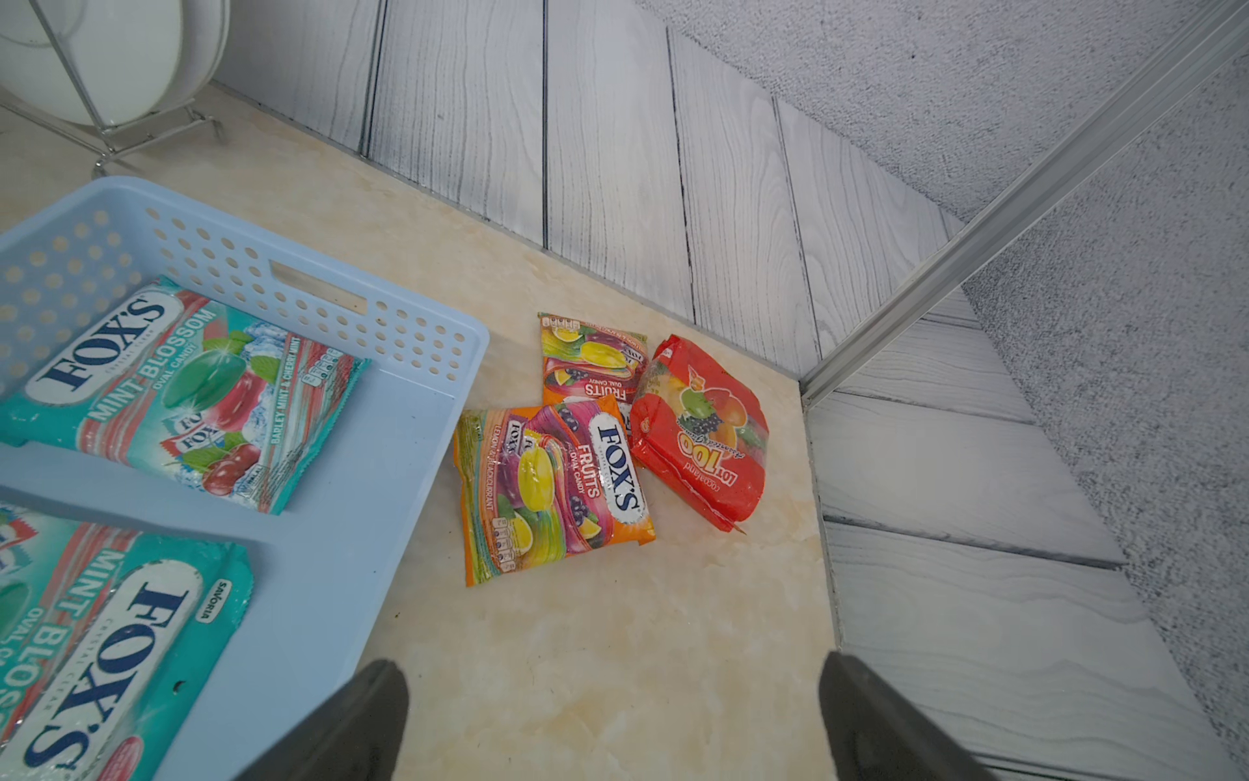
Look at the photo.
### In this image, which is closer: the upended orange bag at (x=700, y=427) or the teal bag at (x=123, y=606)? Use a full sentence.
Of the upended orange bag at (x=700, y=427) and the teal bag at (x=123, y=606), the camera is closer to the teal bag.

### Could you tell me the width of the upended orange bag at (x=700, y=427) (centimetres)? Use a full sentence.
In reality, the upended orange bag at (x=700, y=427) is 14.6 centimeters wide.

